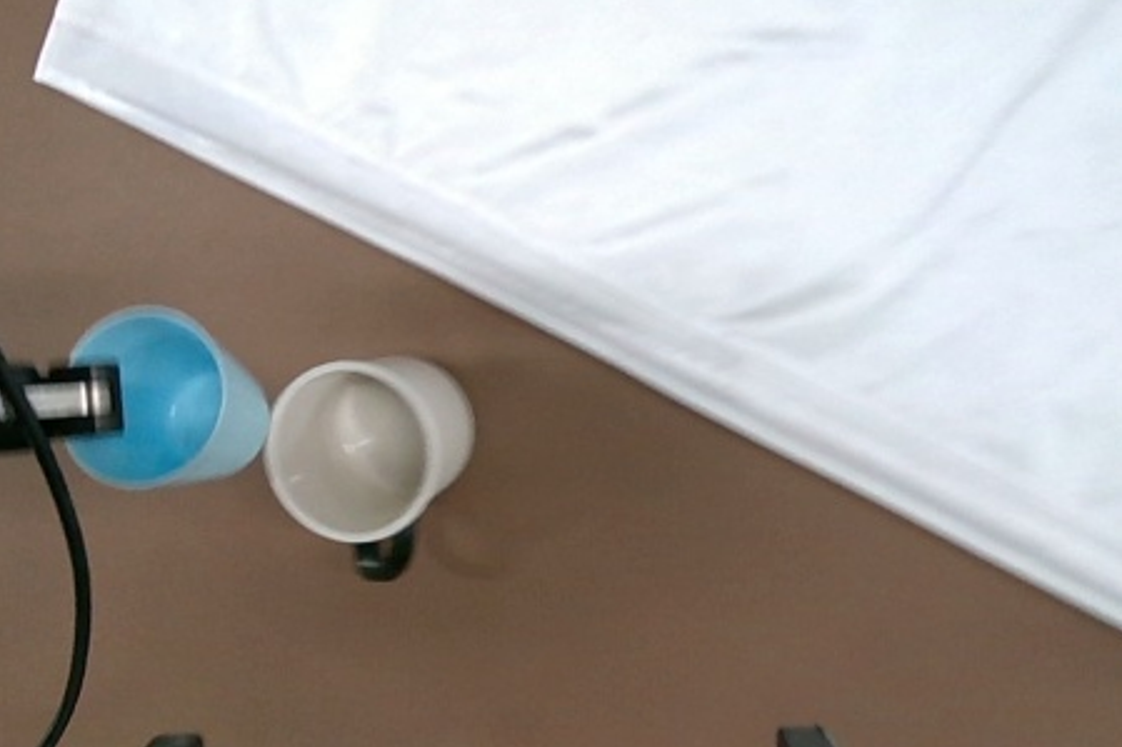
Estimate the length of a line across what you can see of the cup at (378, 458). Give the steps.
Actual size ≈ 9.7 cm
Opposite edges: (276, 399), (438, 493)
Size in the image = √((438 − 276)² + (493 − 399)²) = 187 px
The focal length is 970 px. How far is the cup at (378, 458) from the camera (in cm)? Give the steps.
Depth = focal length × actual size / size in the image = 970 × 9.7 / 187 = 50.3 cm
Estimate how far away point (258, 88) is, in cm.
57.2
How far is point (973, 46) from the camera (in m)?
0.496
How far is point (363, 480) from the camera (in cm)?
53.8
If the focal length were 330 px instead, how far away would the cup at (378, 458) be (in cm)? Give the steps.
Depth = focal length × actual size / size in the image = 330 × 9.7 / 187 = 17.1 cm
